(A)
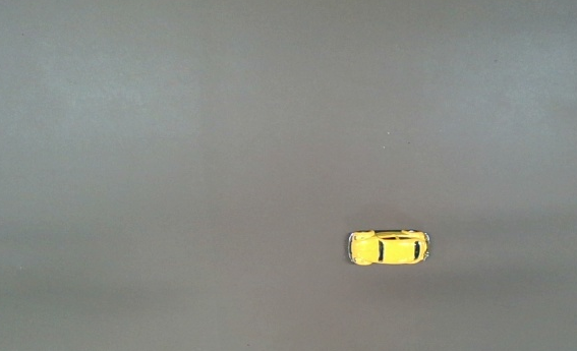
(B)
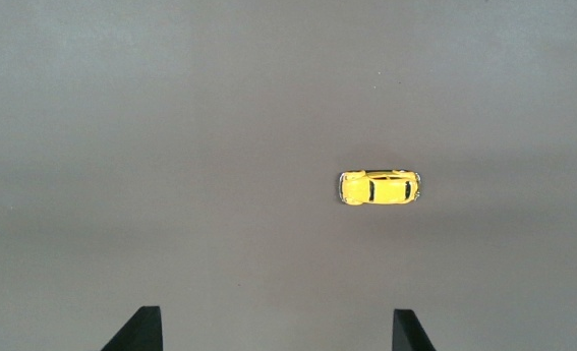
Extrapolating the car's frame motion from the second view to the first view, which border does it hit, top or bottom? bottom
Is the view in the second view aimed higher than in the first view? no
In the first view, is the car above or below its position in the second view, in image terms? below
